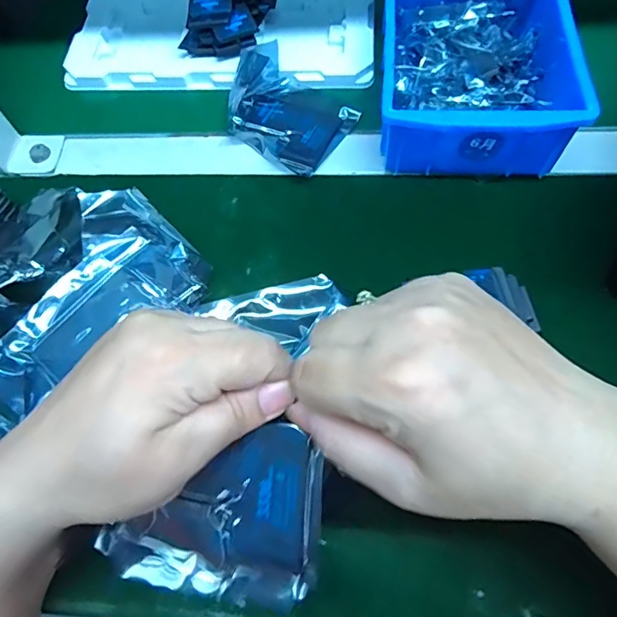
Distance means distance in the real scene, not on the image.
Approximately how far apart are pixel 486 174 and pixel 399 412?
27.1 centimetres

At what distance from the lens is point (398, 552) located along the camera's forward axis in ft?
0.869

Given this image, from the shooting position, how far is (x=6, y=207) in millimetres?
358

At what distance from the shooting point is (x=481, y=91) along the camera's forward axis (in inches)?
14.11

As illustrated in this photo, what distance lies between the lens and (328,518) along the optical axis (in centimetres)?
27.3

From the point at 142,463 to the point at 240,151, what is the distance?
0.946 feet

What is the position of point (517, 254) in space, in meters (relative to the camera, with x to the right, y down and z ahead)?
(0.144, -0.038, 0.340)

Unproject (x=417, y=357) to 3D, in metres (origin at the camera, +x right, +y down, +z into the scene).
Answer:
(0.032, 0.014, 0.144)

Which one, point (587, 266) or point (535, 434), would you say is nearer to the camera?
point (535, 434)

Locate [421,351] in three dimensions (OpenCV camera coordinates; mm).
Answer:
(33, 12, 145)

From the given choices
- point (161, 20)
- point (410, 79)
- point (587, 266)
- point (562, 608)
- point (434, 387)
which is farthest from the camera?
point (161, 20)

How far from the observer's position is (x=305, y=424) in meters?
0.186

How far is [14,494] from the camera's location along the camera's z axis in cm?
17.0

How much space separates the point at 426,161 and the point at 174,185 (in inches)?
7.66

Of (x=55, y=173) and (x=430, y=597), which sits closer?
(x=430, y=597)

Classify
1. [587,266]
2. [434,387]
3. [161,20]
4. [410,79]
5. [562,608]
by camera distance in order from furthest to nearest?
[161,20], [410,79], [587,266], [562,608], [434,387]

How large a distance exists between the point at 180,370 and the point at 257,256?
7.67 inches

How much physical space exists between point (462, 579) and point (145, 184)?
343 mm

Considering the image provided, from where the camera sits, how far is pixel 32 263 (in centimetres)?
31.4

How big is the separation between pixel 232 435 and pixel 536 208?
27.9 cm

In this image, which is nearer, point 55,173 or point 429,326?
point 429,326

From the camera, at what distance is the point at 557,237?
0.341m

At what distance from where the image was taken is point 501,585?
257mm
